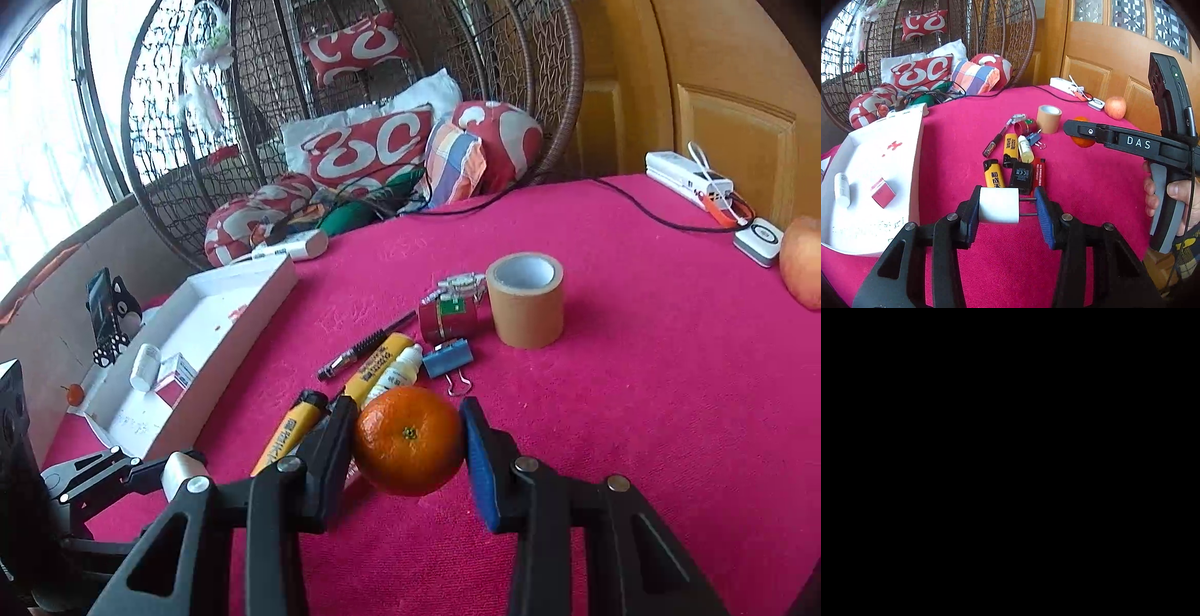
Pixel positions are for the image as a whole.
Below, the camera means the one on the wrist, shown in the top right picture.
**Question:** Of the red can at <1025, 125> and the apple at <1114, 107>, which one is farther from the camera?
**Answer:** the apple

**Question:** How wide is the brown tape roll at <1049, 118> where the fingers would close on it?
**Answer:** about 0.050 m

**Question:** distance from camera to the pen at <995, 141>?
**Answer:** about 0.262 m

**Question:** Which has the larger depth value, the white plug adapter at <999, 205> or the dropper bottle at <1025, 148>?
**Answer:** the dropper bottle

**Question:** From this vantage point, how far off is the white box at <915, 151>?
**Answer:** about 0.186 m

**Question:** Pick the nearer of the black adapter at <1021, 176> and the brown tape roll at <1049, 118>.
**Answer:** the black adapter

